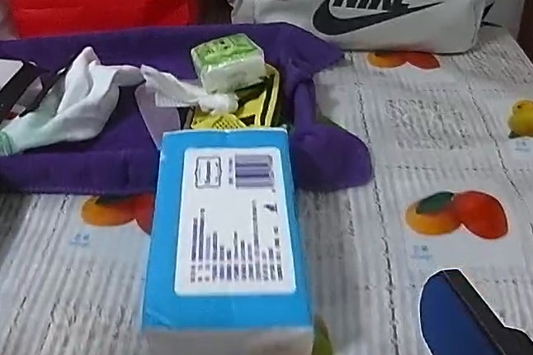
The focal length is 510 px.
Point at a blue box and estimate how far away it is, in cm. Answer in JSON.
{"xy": [228, 300], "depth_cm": 25.2}
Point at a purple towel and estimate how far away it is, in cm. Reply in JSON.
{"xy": [328, 158], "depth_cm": 37.7}
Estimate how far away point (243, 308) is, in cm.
24.8
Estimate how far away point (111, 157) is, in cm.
37.8
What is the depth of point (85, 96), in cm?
45.2
